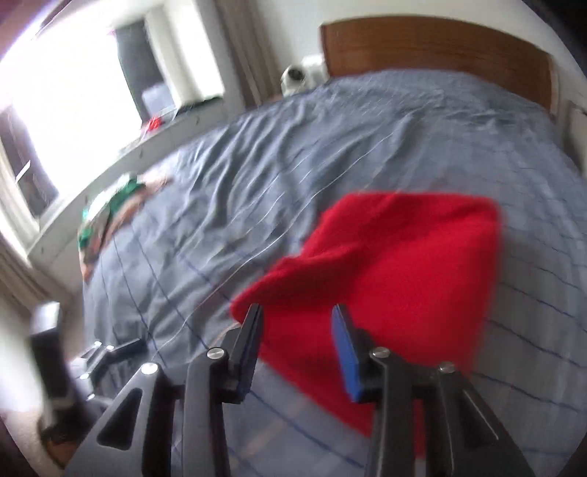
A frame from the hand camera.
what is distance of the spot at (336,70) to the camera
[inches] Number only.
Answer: 52.5
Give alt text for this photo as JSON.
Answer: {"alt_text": "A crumpled red cloth on a bed with a wrinkled grey cover, with black gripper fingers in the foreground and a bright window to the left."}
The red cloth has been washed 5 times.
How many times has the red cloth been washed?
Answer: The red cloth has been washed 5 times.
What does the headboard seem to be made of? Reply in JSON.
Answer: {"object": "headboard", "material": "wood"}
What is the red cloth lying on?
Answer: A bed with a grey cover
